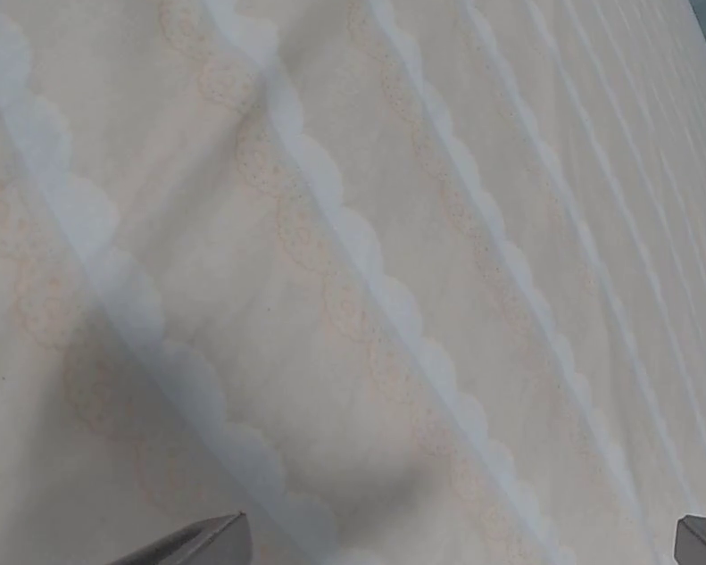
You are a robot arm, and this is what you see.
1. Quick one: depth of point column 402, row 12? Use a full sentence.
The z-distance from the camera to point column 402, row 12 is 20.2cm.
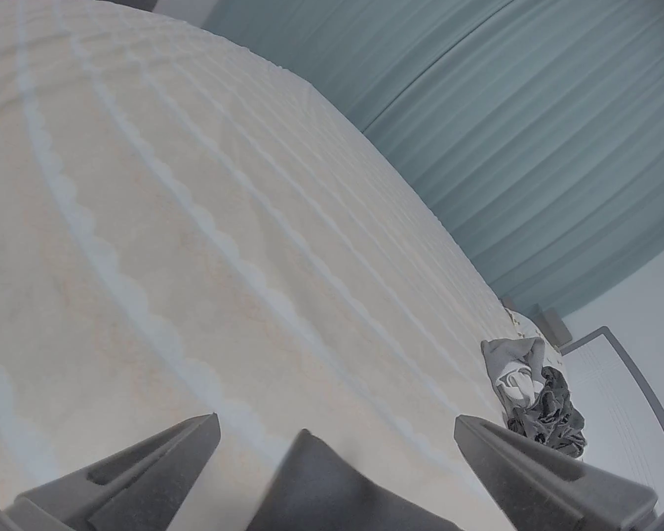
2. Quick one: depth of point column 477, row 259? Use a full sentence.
The z-distance from the camera to point column 477, row 259 is 143.5cm.
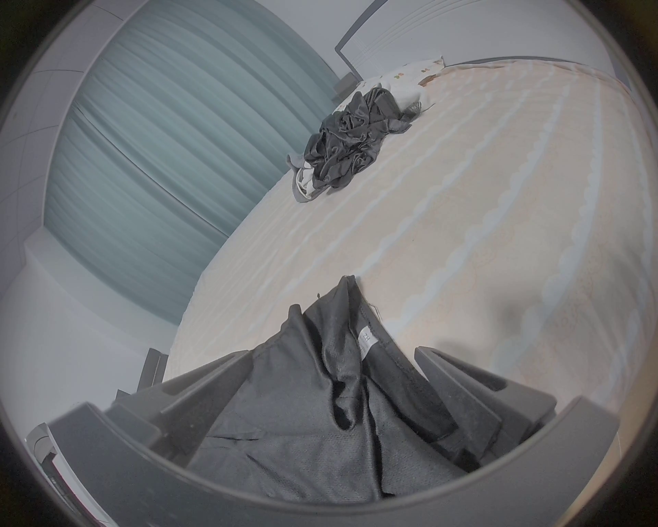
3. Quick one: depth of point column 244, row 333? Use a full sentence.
The z-distance from the camera to point column 244, row 333 is 29.4cm.
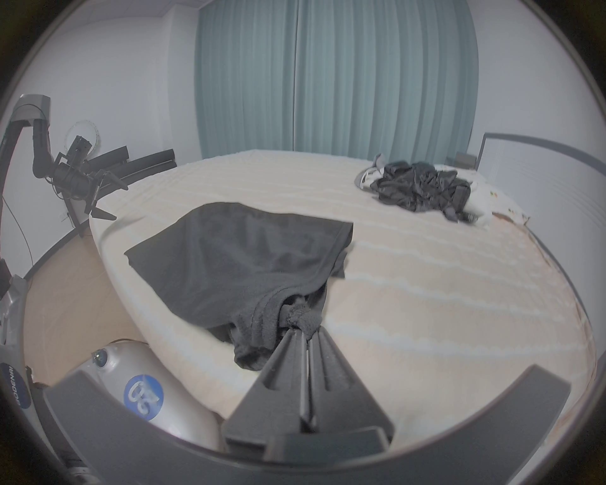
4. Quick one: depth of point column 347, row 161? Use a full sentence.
The z-distance from the camera to point column 347, row 161 is 99.1cm.
